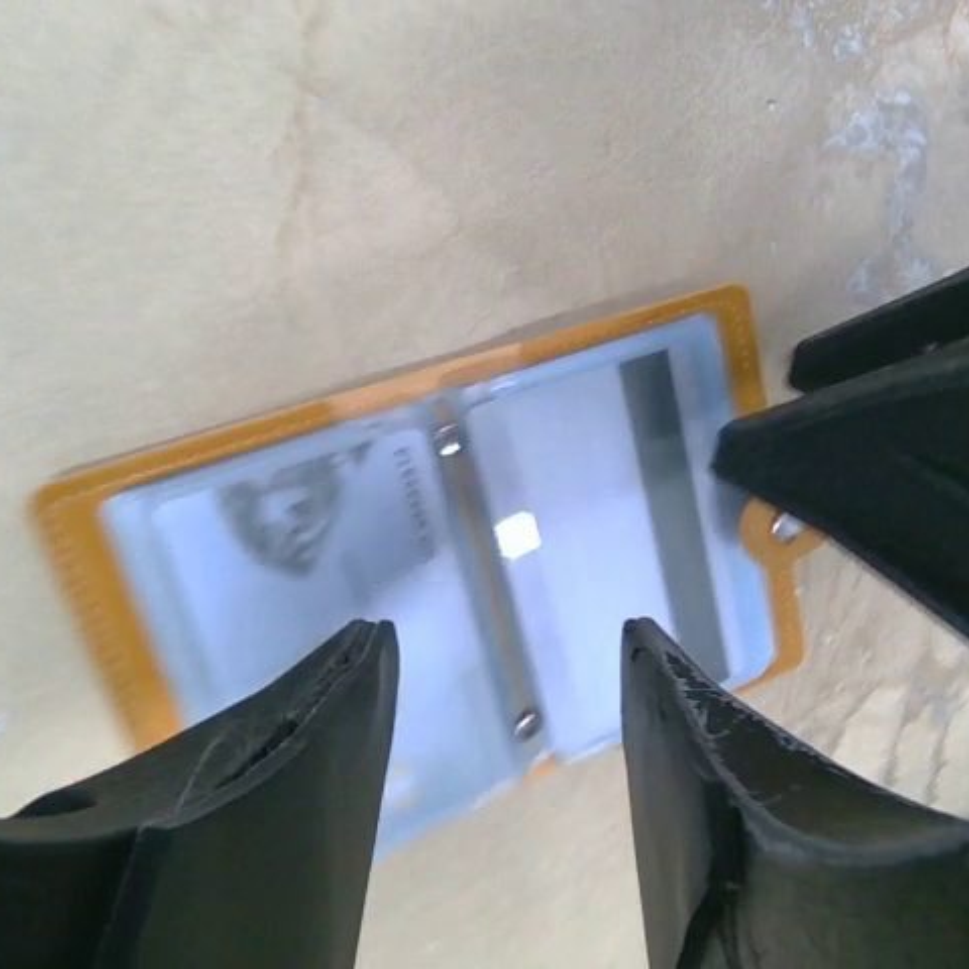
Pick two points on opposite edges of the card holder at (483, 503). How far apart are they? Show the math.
Real size ≈ 9.5 cm
Edges: (384, 382), (505, 784)
Size in pixels = √((505 - 384)² + (784 - 382)²) = 420 px
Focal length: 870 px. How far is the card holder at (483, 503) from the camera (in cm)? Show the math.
Distance from the camera = focal length × real size / size in pixels = 870 × 9.5 / 420 = 19.7 cm
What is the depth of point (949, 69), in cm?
22.1
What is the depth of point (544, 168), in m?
0.186
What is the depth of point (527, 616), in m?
0.195
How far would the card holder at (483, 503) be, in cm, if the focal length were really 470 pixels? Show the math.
Distance from the camera = focal length × real size / size in pixels = 470 × 9.5 / 420 = 10.6 cm
